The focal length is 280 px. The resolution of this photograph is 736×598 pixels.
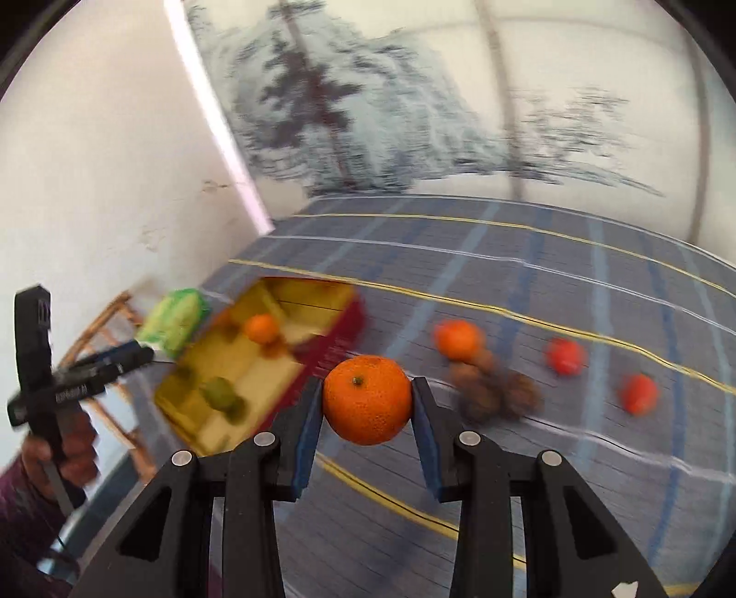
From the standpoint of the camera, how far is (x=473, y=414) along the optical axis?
19.5 centimetres

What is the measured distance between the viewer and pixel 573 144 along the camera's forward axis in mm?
406

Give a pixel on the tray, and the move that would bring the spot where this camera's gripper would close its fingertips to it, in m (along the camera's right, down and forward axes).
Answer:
(340,341), offset (-0.027, -0.007, 0.158)

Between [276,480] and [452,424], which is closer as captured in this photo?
[276,480]

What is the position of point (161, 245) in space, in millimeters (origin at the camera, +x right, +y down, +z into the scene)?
(-799, -261, 871)

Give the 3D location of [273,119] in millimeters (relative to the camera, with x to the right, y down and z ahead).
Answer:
(-309, -643, 748)

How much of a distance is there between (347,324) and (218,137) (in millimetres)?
1137

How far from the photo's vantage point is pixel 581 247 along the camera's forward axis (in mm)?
331

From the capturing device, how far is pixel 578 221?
0.383 m

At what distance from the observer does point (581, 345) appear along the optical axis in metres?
0.221

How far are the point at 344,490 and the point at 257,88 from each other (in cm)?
106.3

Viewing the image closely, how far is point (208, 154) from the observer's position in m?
0.908

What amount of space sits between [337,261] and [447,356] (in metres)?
0.281

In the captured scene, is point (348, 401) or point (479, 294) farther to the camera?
point (479, 294)

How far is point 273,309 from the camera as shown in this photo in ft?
1.334

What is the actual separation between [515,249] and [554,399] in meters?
0.247

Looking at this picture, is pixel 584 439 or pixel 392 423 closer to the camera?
pixel 392 423

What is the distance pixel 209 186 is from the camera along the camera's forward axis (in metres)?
0.965
